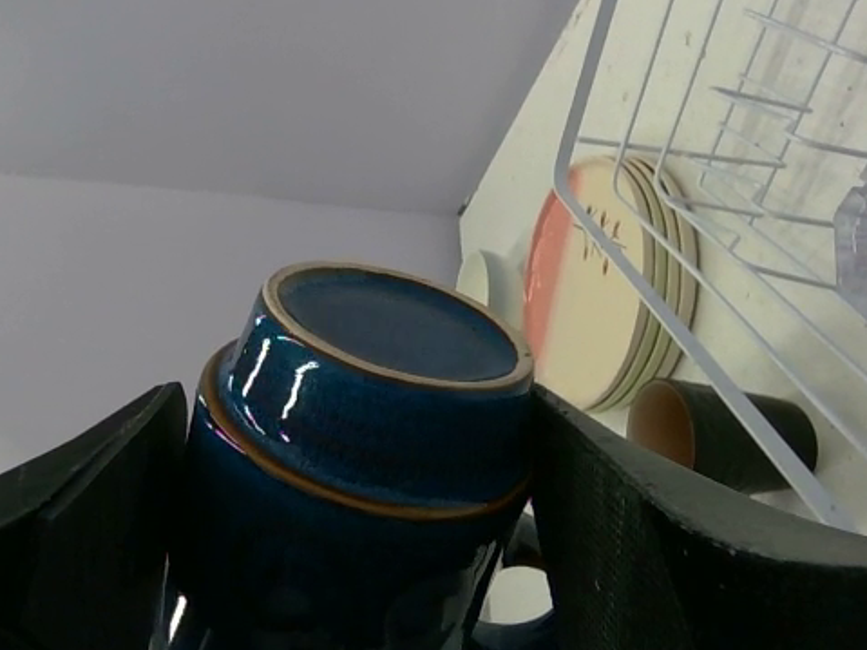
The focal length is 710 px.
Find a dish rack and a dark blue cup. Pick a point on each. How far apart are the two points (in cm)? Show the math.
Dish rack: pixel (799, 76), depth: about 40.6 cm
Dark blue cup: pixel (355, 473), depth: about 10.5 cm
Gap in the image plane: about 29.6 cm
Depth gap = 40.6 - 10.5 = 30.1 cm
Total distance = sqrt(gap in the image plane^2 + depth gap^2) = sqrt(29.6^2 + 30.1^2) = 42.2 cm
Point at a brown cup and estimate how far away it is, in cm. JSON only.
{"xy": [701, 446], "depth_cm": 35.7}
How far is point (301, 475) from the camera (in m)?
0.105
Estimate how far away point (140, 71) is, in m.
0.845
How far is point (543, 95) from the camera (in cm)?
78.9
